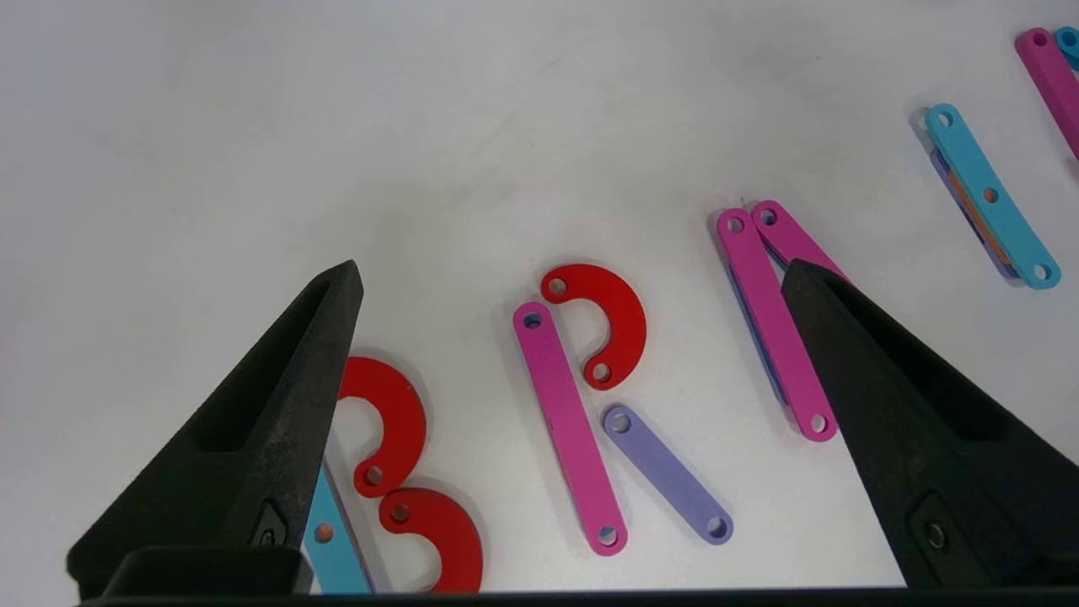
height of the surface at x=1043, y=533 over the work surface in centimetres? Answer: It's 22.5 centimeters up.
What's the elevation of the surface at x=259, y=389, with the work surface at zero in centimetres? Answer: Its height is 20.1 centimeters.
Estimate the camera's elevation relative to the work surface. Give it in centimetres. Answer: The camera is at 28.8 centimeters.
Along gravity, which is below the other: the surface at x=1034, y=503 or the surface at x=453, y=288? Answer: The surface at x=453, y=288 is lower.
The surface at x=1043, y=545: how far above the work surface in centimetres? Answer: Its height is 22.6 centimeters.
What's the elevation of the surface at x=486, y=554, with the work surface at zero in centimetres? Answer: It's 0.0 centimeters up.
